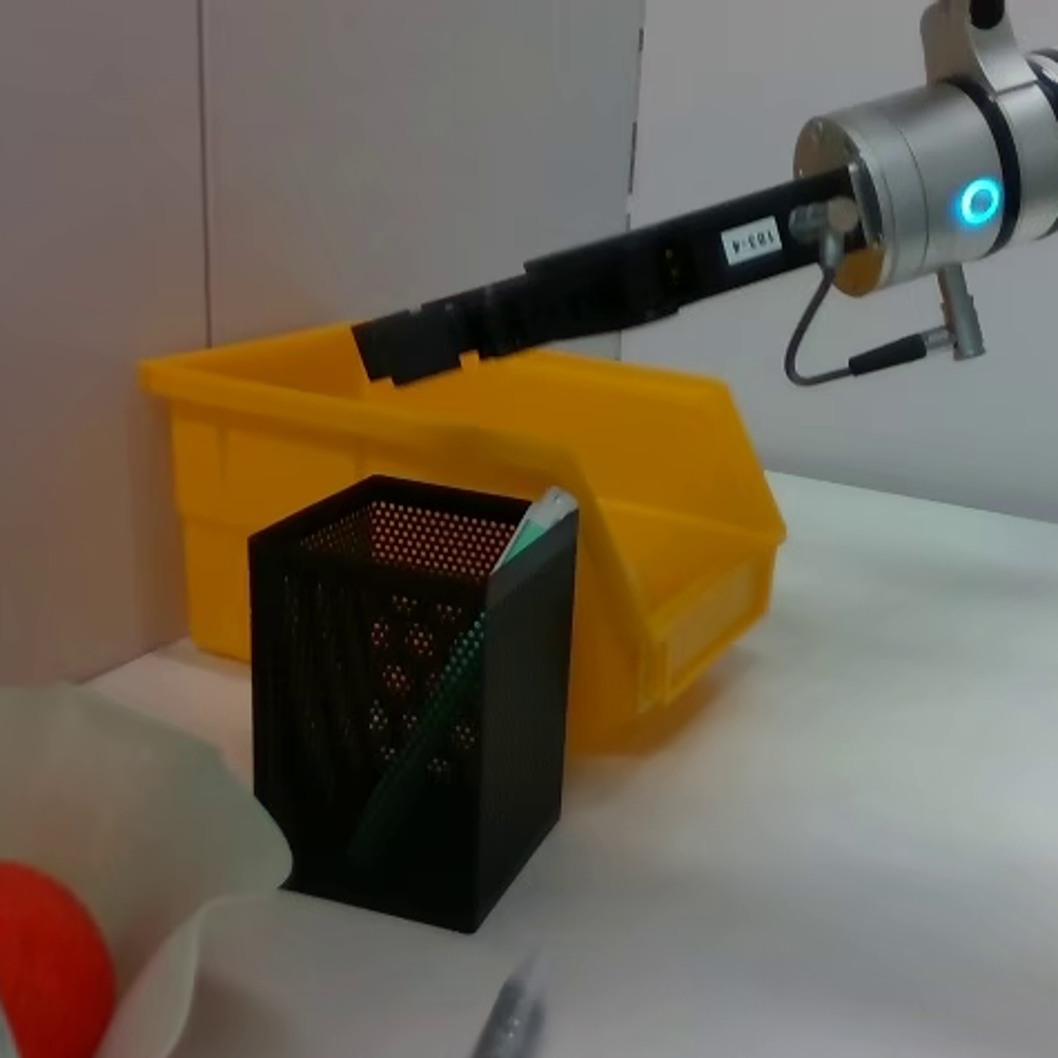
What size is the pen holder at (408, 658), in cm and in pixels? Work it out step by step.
Real size ~ 13.2 cm
Edges: (392, 914), (416, 485)
Size in pixels = sqrt((416 - 392)**2 + (914 - 485)**2) = 430 px
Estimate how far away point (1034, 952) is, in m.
0.41
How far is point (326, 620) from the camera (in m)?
0.37
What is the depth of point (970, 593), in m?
0.70
